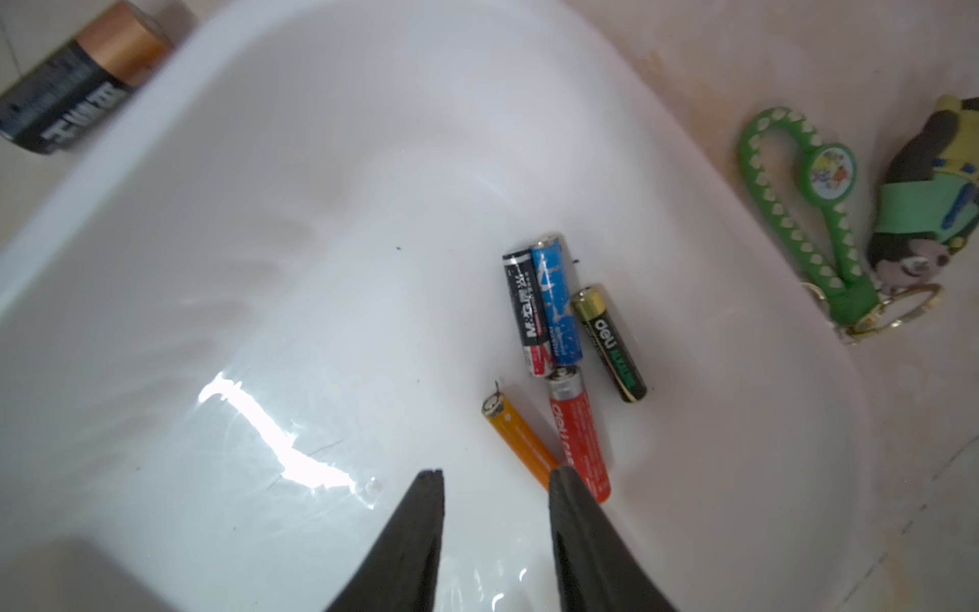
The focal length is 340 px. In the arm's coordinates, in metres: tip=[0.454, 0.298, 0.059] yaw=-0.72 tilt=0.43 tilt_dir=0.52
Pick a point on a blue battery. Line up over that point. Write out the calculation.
Blue battery: at (566, 345)
Going straight down, the gripper lands at: (480, 436)
Error right in the image ≈ 0.029 m
Error up in the image ≈ 0.034 m
Image right, in the arm's axes = (cos(yaw), sin(yaw)) = (cos(-0.72), sin(-0.72)) = (0.752, -0.659)
Image up, in the arm's axes = (-sin(yaw), cos(yaw)) = (0.659, 0.752)
Move = error right × image right + error up × image up = 0.029 × (0.752, -0.659) + 0.034 × (0.659, 0.752) = (0.044, 0.006) m
Target = tip + move = (0.454, 0.298) + (0.044, 0.006) = (0.498, 0.304) m
Length of the move = √(0.044² + 0.006²) = 0.044 m
Already lined up (within 0.02 m)? 0.044 ≥ 0.02, so no
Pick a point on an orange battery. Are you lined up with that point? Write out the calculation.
Orange battery: at (501, 415)
Going straight down, the gripper lands at: (480, 436)
Error right in the image ≈ 0.006 m
Error up in the image ≈ 0.010 m
Image right, in the arm's axes = (cos(yaw), sin(yaw)) = (cos(-0.72), sin(-0.72)) = (0.752, -0.659)
Image up, in the arm's axes = (-sin(yaw), cos(yaw)) = (0.659, 0.752)
Move = error right × image right + error up × image up = 0.006 × (0.752, -0.659) + 0.010 × (0.659, 0.752) = (0.011, 0.004) m
Target = tip + move = (0.454, 0.298) + (0.011, 0.004) = (0.465, 0.302) m
Length of the move = √(0.011² + 0.004²) = 0.012 m
Lined up (within 0.02 m)? 0.012 < 0.02, so yes
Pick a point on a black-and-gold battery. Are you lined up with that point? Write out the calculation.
Black-and-gold battery: at (86, 77)
Going straight down, the gripper lands at: (480, 436)
Error right in the image ≈ -0.115 m
Error up in the image ≈ 0.109 m
Image right, in the arm's axes = (cos(yaw), sin(yaw)) = (cos(-0.72), sin(-0.72)) = (0.752, -0.659)
Image up, in the arm's axes = (-sin(yaw), cos(yaw)) = (0.659, 0.752)
Move = error right × image right + error up × image up = -0.115 × (0.752, -0.659) + 0.109 × (0.659, 0.752) = (-0.015, 0.158) m
Target = tip + move = (0.454, 0.298) + (-0.015, 0.158) = (0.439, 0.456) m
Length of the move = √((-0.015)² + 0.158²) = 0.159 m
Lined up (within 0.02 m)? 0.159 ≥ 0.02, so no
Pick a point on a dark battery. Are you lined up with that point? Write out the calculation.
Dark battery: at (518, 262)
Going straight down, the gripper lands at: (480, 436)
Error right in the image ≈ 0.012 m
Error up in the image ≈ 0.061 m
Image right, in the arm's axes = (cos(yaw), sin(yaw)) = (cos(-0.72), sin(-0.72)) = (0.752, -0.659)
Image up, in the arm's axes = (-sin(yaw), cos(yaw)) = (0.659, 0.752)
Move = error right × image right + error up × image up = 0.012 × (0.752, -0.659) + 0.061 × (0.659, 0.752) = (0.049, 0.038) m
Target = tip + move = (0.454, 0.298) + (0.049, 0.038) = (0.503, 0.336) m
Length of the move = √(0.049² + 0.038²) = 0.062 m
Lined up (within 0.02 m)? 0.062 ≥ 0.02, so no
